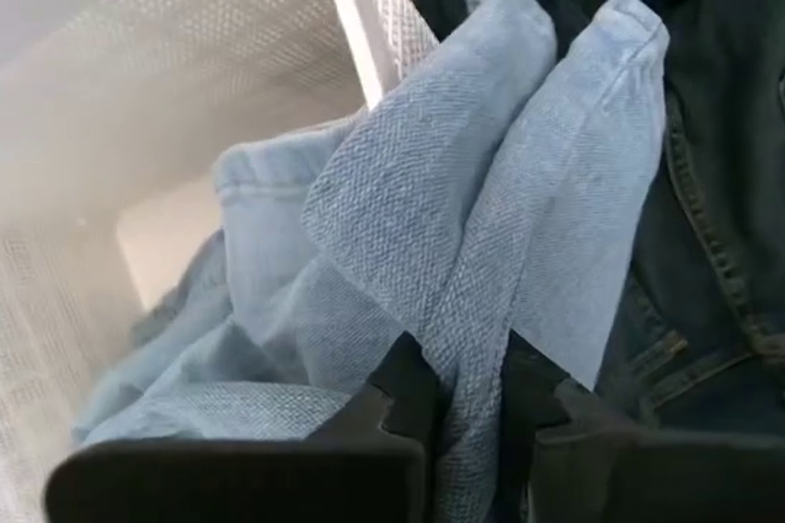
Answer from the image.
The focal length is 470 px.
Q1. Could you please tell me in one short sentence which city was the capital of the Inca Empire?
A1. The capital of the Inca Empire was Cusco.

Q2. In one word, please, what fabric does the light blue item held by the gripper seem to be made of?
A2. Denim

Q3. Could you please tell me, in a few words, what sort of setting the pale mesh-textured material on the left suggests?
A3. Possibly a mesh laundry basket

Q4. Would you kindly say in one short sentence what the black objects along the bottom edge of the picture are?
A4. They are the jaws of the gripper.

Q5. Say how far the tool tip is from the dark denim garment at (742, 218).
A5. 273 mm

